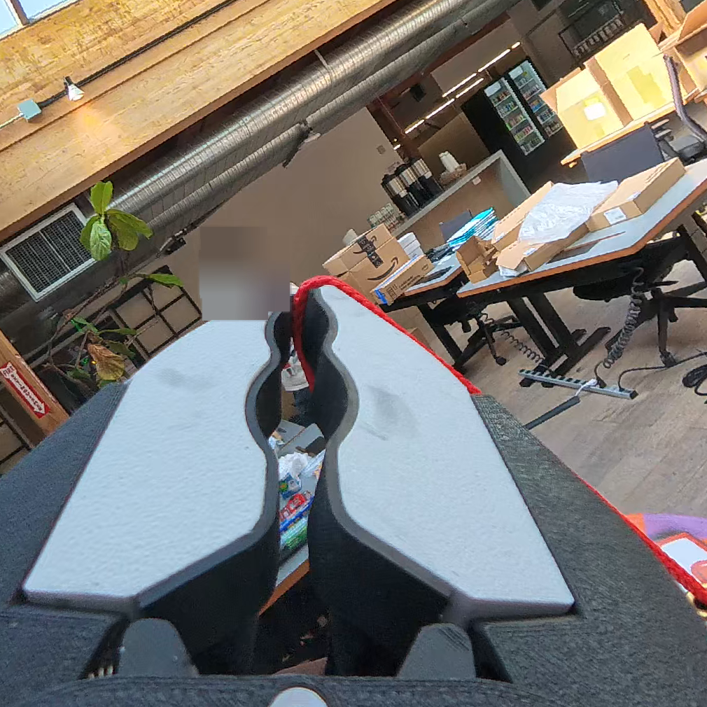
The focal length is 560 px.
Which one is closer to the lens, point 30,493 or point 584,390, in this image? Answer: point 30,493
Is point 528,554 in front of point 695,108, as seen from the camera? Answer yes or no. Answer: Yes.
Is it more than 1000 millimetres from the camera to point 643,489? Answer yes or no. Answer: Yes.
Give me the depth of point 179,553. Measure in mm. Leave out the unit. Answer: 67
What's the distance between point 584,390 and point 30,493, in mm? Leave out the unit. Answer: 3329
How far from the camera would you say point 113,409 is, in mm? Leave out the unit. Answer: 87
